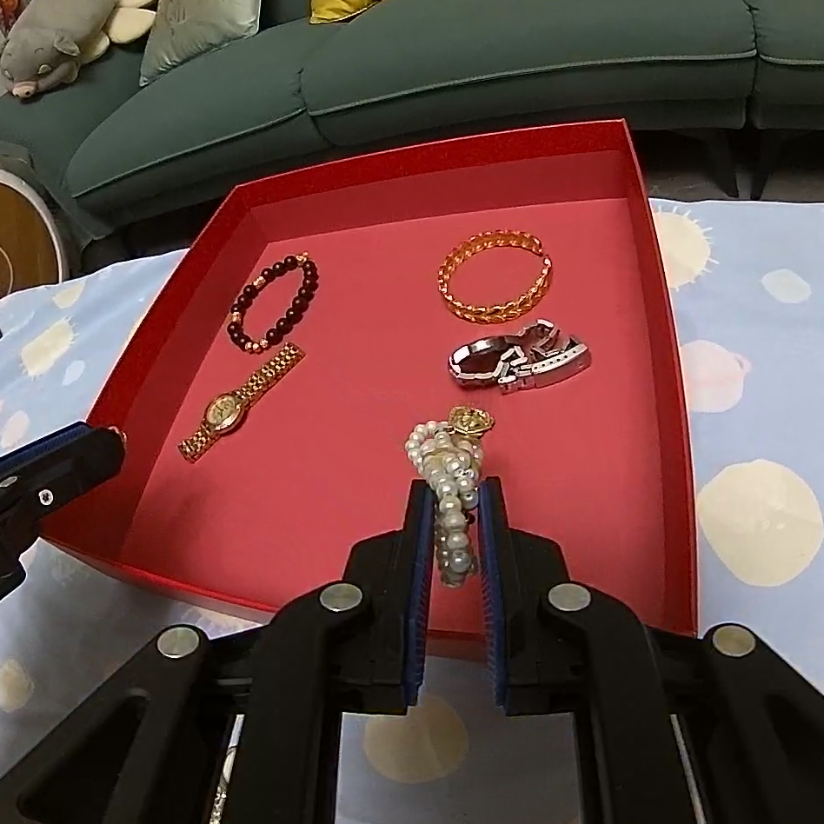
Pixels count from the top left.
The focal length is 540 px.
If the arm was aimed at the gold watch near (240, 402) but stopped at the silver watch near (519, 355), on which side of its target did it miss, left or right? right
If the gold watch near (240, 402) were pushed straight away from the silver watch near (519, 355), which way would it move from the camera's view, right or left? left
